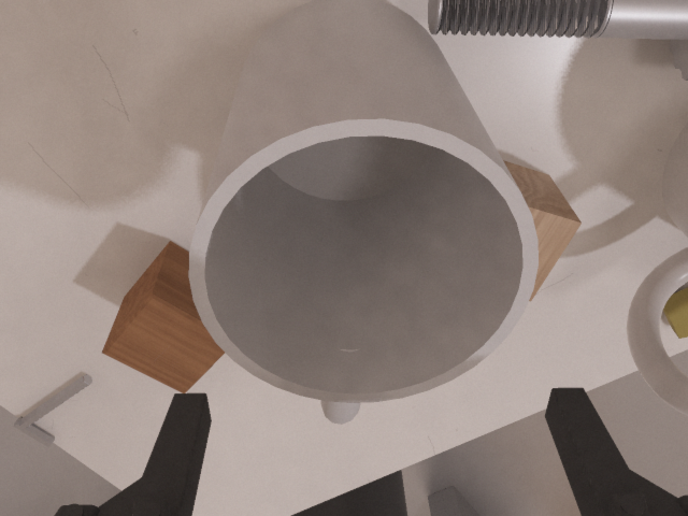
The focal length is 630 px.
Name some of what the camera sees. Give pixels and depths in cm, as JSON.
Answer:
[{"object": "mug", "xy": [358, 216], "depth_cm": 20.3}, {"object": "hex key", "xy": [47, 407], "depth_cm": 26.2}, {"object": "cube", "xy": [163, 325], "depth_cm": 20.3}]

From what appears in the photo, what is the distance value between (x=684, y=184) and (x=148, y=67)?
173 millimetres

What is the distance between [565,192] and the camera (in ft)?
0.715

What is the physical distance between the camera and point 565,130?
0.205 m

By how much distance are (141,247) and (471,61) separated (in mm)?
129

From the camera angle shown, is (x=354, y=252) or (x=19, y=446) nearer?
(x=354, y=252)

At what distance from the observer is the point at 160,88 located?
0.629ft

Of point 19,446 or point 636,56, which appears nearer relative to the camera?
point 636,56

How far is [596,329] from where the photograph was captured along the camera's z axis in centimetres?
25.5

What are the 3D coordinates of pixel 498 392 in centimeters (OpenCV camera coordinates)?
(6.8, 5.9, 27.4)

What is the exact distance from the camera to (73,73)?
0.617ft

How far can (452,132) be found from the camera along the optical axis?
0.348ft

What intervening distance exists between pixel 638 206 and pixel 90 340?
0.213 meters

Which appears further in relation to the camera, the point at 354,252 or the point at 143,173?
the point at 143,173

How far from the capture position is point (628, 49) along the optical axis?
19.0 centimetres

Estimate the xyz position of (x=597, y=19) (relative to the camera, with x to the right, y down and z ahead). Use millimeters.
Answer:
(65, -61, 160)

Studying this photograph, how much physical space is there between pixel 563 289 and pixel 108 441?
0.208m

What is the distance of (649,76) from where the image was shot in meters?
0.196
